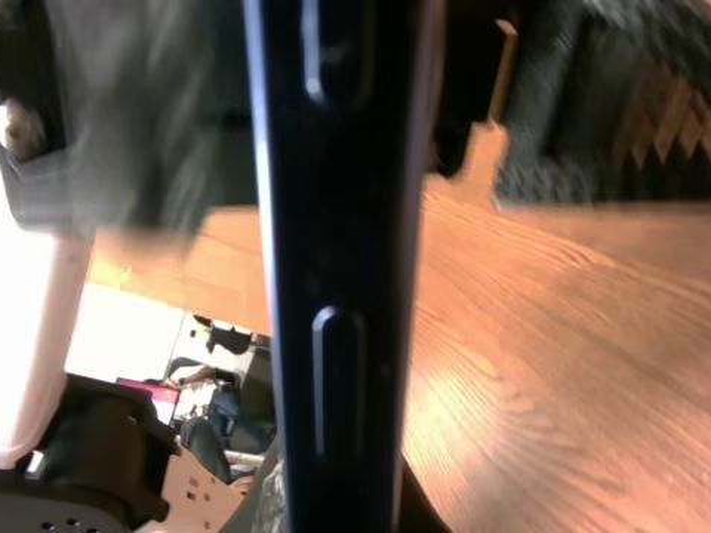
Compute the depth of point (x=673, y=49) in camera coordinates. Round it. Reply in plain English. The depth of point (x=673, y=49) is 9 centimetres.
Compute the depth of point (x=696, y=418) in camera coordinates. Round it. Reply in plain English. The depth of point (x=696, y=418) is 33 centimetres.
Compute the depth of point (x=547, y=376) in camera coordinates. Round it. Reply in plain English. The depth of point (x=547, y=376) is 47 centimetres.
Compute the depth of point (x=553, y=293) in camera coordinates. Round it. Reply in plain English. The depth of point (x=553, y=293) is 50 centimetres.
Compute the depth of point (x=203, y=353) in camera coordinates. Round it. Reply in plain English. The depth of point (x=203, y=353) is 405 centimetres.
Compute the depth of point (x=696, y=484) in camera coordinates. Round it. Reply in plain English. The depth of point (x=696, y=484) is 32 centimetres.
